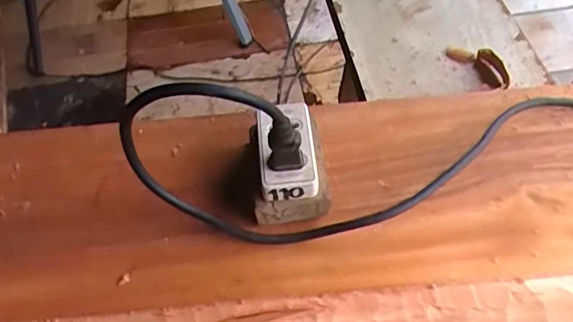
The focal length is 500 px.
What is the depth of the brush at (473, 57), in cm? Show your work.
Edges: (446, 47), (510, 84)
Real span across the view ≈ 7.8 cm
Span in pixels = √((510 − 446)² + (84 − 47)²) = 74 px
Distance from the camera = focal length × real span / span in pixels = 500 × 7.8 / 74 = 52.7 cm
